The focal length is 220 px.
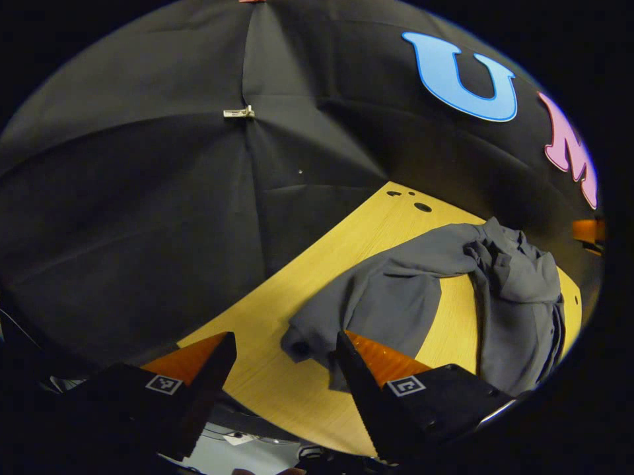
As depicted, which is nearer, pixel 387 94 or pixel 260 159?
pixel 387 94

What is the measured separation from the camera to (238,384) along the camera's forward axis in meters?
0.15

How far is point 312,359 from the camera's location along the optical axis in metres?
0.19

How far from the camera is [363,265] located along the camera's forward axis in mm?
304

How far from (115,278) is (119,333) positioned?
25.7cm

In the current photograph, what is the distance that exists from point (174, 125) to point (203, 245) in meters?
0.41

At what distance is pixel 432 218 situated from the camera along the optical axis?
50.6 cm

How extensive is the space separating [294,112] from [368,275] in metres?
0.59

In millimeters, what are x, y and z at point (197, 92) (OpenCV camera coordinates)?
(-277, -423, 346)

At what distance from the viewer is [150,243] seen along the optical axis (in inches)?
17.05

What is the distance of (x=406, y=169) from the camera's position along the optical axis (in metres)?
0.63

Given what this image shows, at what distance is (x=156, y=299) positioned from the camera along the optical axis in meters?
0.49

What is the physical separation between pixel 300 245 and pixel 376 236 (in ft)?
1.46

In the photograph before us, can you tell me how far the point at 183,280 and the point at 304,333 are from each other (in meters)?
0.54

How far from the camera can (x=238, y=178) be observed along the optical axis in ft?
1.92

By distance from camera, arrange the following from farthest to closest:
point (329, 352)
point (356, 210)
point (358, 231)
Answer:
point (356, 210)
point (358, 231)
point (329, 352)

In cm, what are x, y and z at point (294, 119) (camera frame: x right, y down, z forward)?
(-5.5, -42.4, 56.7)

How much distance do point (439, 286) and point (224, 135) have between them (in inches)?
24.76

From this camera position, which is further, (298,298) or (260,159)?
(260,159)

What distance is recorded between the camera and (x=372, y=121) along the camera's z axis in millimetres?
543

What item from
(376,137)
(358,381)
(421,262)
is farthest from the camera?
(376,137)

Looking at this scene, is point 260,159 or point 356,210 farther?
point 260,159

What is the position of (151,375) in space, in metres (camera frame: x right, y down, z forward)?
(-0.074, 0.074, 0.054)
